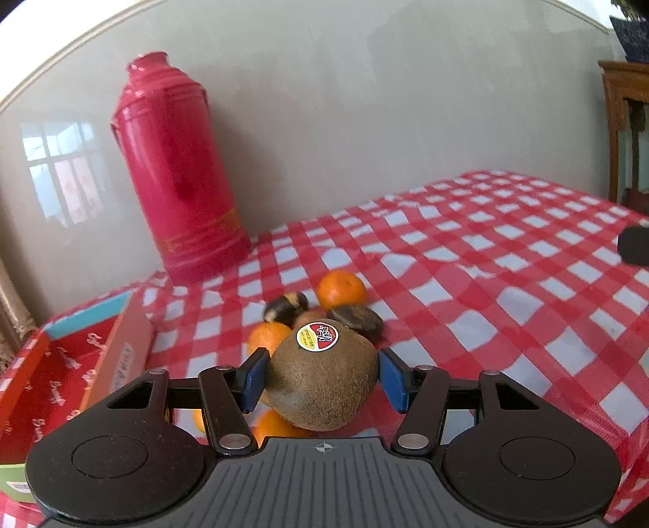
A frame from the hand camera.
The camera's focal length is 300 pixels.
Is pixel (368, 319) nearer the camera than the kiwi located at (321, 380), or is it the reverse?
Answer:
It looks like the kiwi located at (321, 380) is nearer.
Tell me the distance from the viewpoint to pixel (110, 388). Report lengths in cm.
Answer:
18.2 centimetres.
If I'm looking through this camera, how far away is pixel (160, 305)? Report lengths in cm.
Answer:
Roughly 37.7 centimetres.
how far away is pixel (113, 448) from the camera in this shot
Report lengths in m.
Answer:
The camera is 0.048 metres from pixel (113, 448).
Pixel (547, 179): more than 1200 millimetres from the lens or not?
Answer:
no
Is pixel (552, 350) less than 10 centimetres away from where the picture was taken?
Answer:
no
